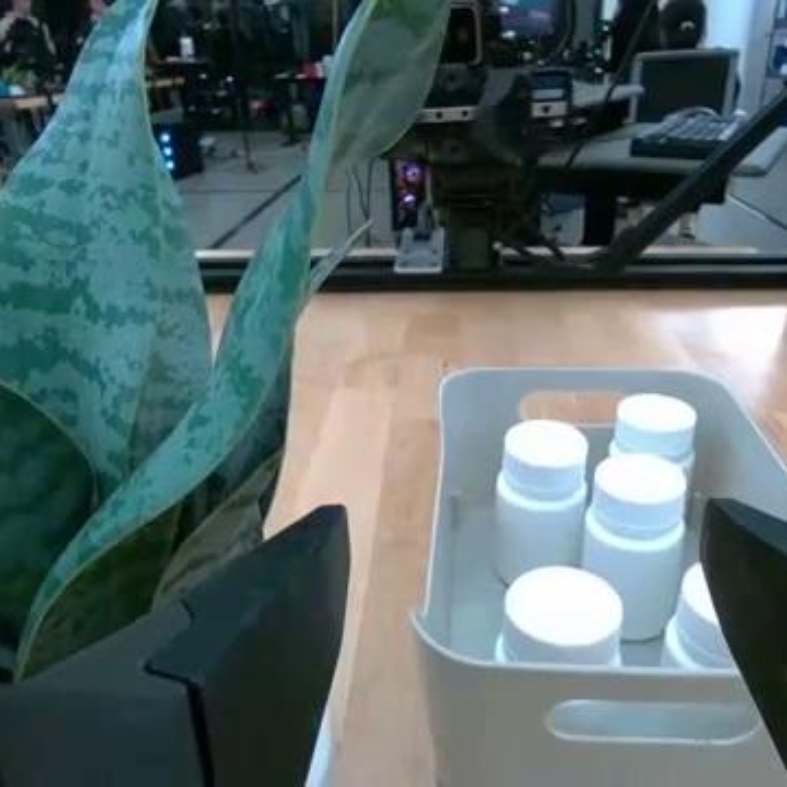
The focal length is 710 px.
### How far should the hand move laterally to line up with the pill bottles? Reply in plain English.
Approximately 5.9 cm to the right.

### How far ahead of the fingertips, in the direction they point, is the pill bottles? Reply in plain English.
The pill bottles: 14.1 cm.

